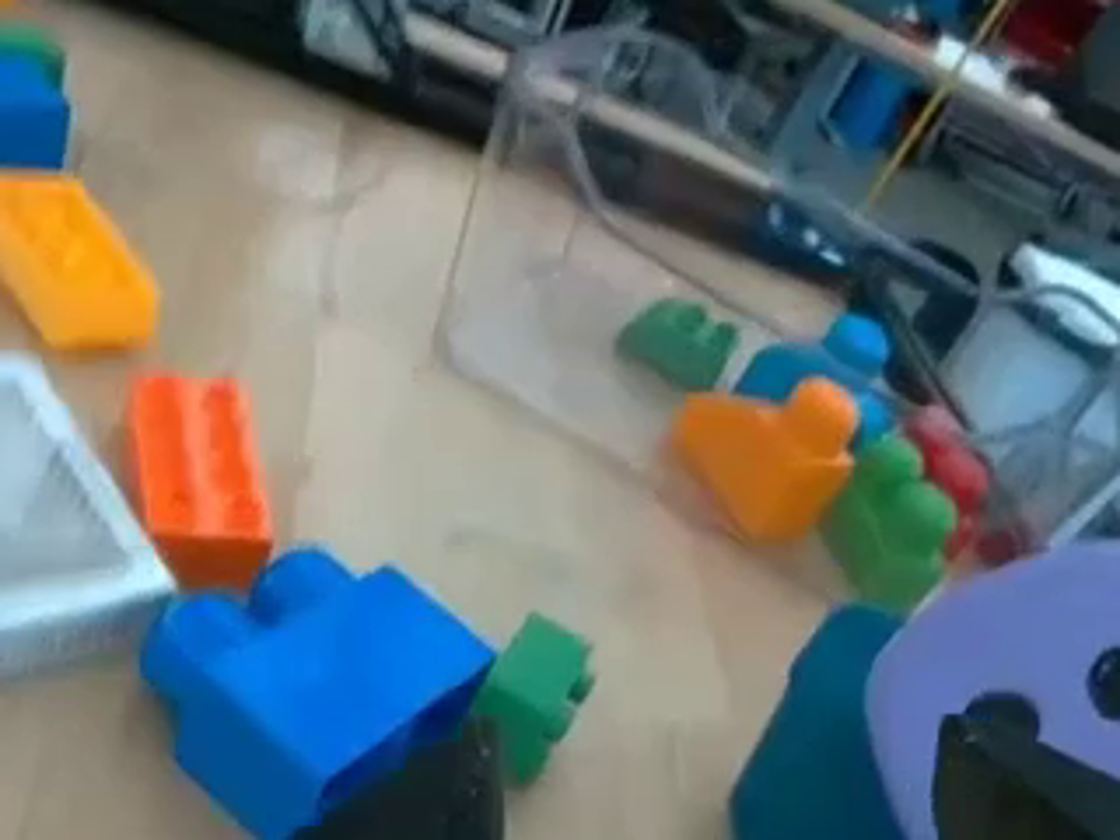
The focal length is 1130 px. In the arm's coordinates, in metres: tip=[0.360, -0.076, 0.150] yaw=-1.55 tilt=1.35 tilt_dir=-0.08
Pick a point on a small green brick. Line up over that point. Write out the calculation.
Small green brick: pixel (537, 673)
Spot straight below the gripper: below the picture
Offset right in the picture: about 0.018 m
Offset up in the picture: about 0.138 m
Picture right, in the arm's axes = (cos(yaw), sin(yaw)) = (cos(-1.55), sin(-1.55)) = (0.021, -1.000)
Picture up, in the arm's axes = (-sin(yaw), cos(yaw)) = (1.000, 0.021)
Move = offset right * picture right + offset up * picture up = 0.018 * (0.021, -1.000) + 0.138 * (1.000, 0.021) = (0.138, -0.015) m
New position = tip + move = (0.360, -0.076) + (0.138, -0.015) = (0.498, -0.091) m
Length of the move = sqrt(0.138^2 + (-0.015)^2) = 0.139 m
Lined up before moving (within 0.02 m)? 0.139 >= 0.02, so no
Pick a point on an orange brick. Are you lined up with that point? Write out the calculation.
Orange brick: pixel (201, 477)
Spot straight below the gripper: below the picture
Offset right in the picture: about -0.077 m
Offset up in the picture: about 0.178 m
Picture right, in the arm's axes = (cos(yaw), sin(yaw)) = (cos(-1.55), sin(-1.55)) = (0.021, -1.000)
Picture up, in the arm's axes = (-sin(yaw), cos(yaw)) = (1.000, 0.021)
Move = offset right * picture right + offset up * picture up = -0.077 * (0.021, -1.000) + 0.178 * (1.000, 0.021) = (0.176, 0.081) m
New position = tip + move = (0.360, -0.076) + (0.176, 0.081) = (0.536, 0.005) m
Length of the move = sqrt(0.176^2 + 0.081^2) = 0.194 m
Lined up (within 0.02 m)? 0.194 >= 0.02, so no
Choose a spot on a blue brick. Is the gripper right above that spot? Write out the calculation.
Blue brick: pixel (316, 687)
Spot straight below the gripper: below the picture
Offset right in the picture: about -0.032 m
Offset up in the picture: about 0.110 m
Picture right, in the arm's axes = (cos(yaw), sin(yaw)) = (cos(-1.55), sin(-1.55)) = (0.021, -1.000)
Picture up, in the arm's axes = (-sin(yaw), cos(yaw)) = (1.000, 0.021)
Move = offset right * picture right + offset up * picture up = -0.032 * (0.021, -1.000) + 0.110 * (1.000, 0.021) = (0.109, 0.034) m
New position = tip + move = (0.360, -0.076) + (0.109, 0.034) = (0.469, -0.042) m
Length of the move = sqrt(0.109^2 + 0.034^2) = 0.114 m
Lined up (within 0.02 m)? 0.114 >= 0.02, so no
